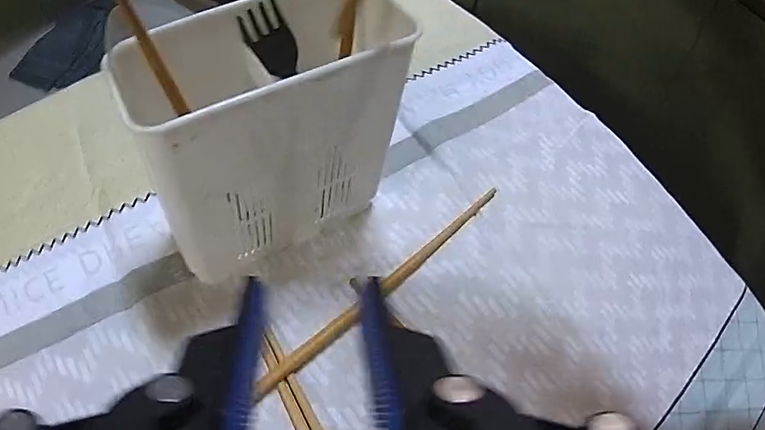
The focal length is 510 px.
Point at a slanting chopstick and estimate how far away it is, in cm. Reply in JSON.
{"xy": [133, 18], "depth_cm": 20.1}
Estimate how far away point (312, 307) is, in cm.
30.8
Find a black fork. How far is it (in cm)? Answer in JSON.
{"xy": [269, 39], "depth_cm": 25.9}
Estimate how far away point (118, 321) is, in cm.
29.5
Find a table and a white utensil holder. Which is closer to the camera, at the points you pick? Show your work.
Table: at (603, 224), depth: about 35.0 cm
White utensil holder: at (265, 141), depth: about 22.6 cm
Compare the depths: 22.6 < 35.0
Answer: white utensil holder
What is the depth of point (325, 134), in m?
0.25
